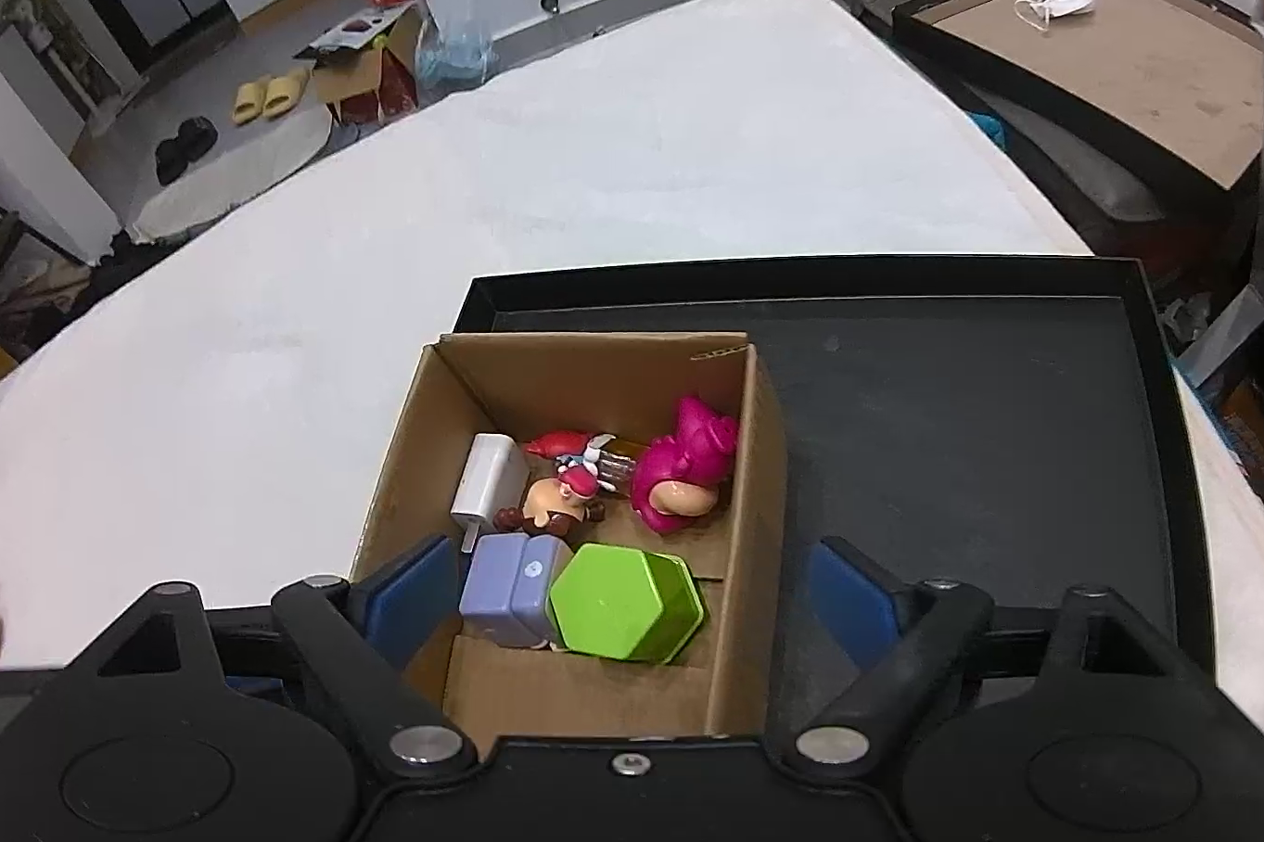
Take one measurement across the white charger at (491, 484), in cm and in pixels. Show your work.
True size: about 5.3 cm
Edges: (475, 537), (507, 436)
Apparent size = sqrt((507 - 475)^2 + (537 - 436)^2) = 106 px
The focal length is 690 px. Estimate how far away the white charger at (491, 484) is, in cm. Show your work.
Distance from the camera = focal length * true size / apparent size = 690 * 5.3 / 106 = 34.5 cm
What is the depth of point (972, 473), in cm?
32.3
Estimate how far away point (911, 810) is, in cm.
4.6
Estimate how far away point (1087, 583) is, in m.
0.278
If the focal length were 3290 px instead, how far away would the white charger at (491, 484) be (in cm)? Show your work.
Distance from the camera = focal length * true size / apparent size = 3290 * 5.3 / 106 = 164.5 cm
